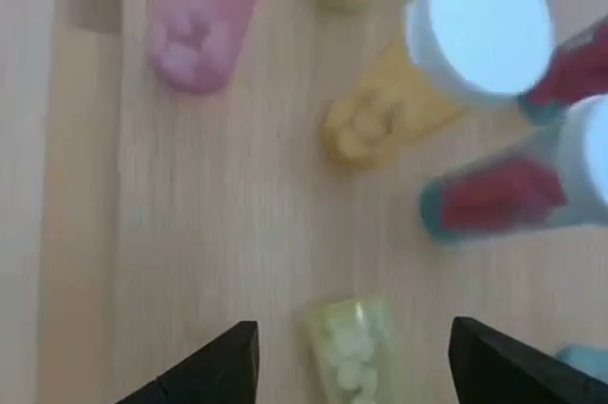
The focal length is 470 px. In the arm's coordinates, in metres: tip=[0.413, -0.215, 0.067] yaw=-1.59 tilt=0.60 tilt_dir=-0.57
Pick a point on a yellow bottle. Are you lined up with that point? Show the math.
Yellow bottle: pixel (352, 376)
Where the gripper would land, going straight down: (320, 338)
Gap right in the image ≈ 0.010 m
Gap up in the image ≈ -0.011 m
Image right, in the arm's axes = (cos(yaw), sin(yaw)) = (cos(-1.59), sin(-1.59)) = (-0.019, -1.000)
Image up, in the arm's axes = (-sin(yaw), cos(yaw)) = (1.000, -0.019)
Move = gap right * image right + gap up * image up = 0.010 * (-0.019, -1.000) + (-0.011) * (1.000, -0.019) = (-0.011, -0.010) m
Target = tip + move = (0.413, -0.215) + (-0.011, -0.010) = (0.402, -0.225) m
Distance to move = sqrt((-0.011)^2 + (-0.010)^2) = 0.015 m
Lined up (within 0.02 m)? 0.015 < 0.02, so yes
